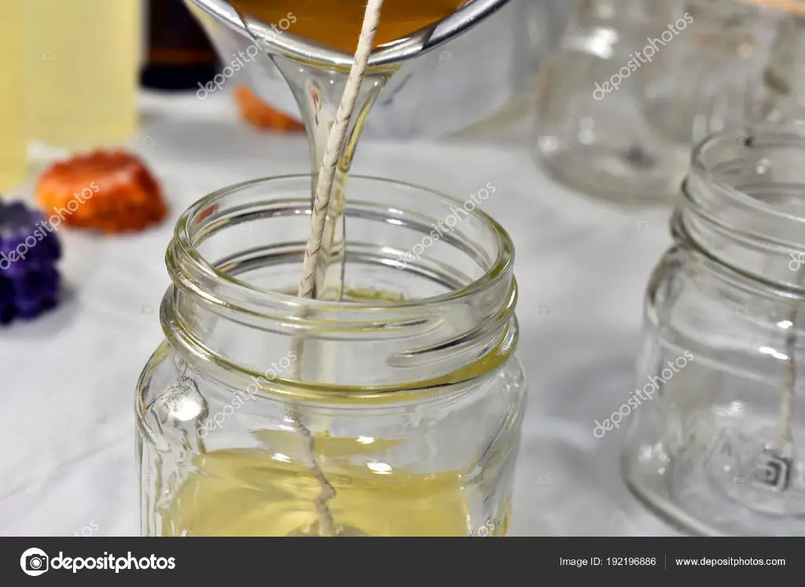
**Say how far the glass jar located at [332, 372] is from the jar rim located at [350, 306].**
1.6 centimetres

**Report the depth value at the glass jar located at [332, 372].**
28.2 centimetres

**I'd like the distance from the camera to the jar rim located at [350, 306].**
27.3 centimetres

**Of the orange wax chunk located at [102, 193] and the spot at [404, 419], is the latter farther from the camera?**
no

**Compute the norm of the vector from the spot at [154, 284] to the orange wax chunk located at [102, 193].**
4.4 centimetres

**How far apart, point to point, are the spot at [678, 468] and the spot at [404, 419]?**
9.8 centimetres

